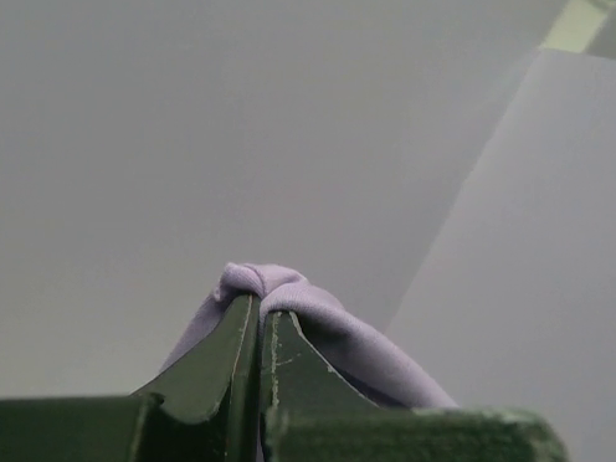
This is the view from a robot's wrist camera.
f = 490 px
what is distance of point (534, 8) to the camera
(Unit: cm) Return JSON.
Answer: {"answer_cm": 79.0}
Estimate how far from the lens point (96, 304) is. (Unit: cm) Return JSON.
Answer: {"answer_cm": 67.5}
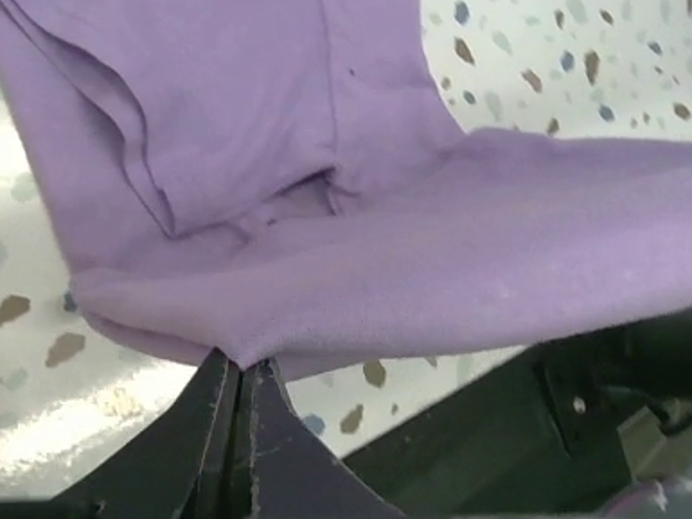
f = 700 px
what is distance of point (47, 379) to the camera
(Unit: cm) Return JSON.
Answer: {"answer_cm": 31.3}
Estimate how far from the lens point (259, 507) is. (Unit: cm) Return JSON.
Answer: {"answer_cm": 7.1}
